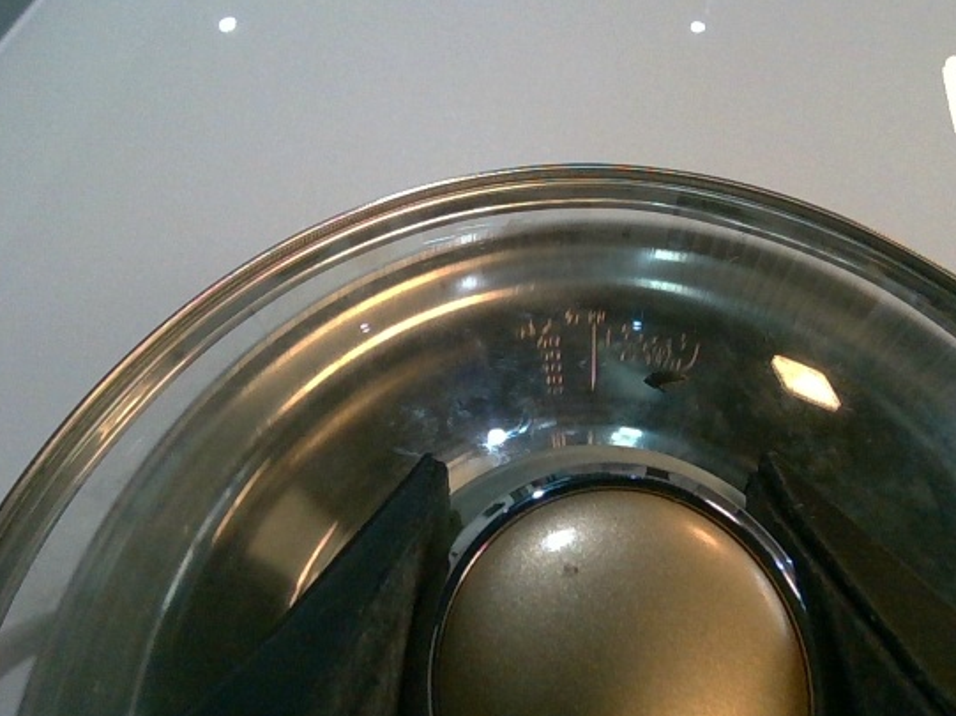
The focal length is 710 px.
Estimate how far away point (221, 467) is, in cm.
17.0
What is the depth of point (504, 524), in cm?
8.4
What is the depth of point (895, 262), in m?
0.174
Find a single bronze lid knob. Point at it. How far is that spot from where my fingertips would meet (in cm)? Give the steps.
Where the fingertips would meet: at (592, 476), depth ≈ 10.2 cm
Single bronze lid knob: at (621, 637), depth ≈ 7.9 cm
Forward = object depth − fingertip depth = 7.9 − 10.2 = -2.3 cm
Right of the fingertips ≈ 0.1 cm
Down from the fingertips ≈ 1.4 cm
Distance = √(forward² + right² + down²) = √((-2.3)² + 0.1² + 1.4²) = 2.7 cm
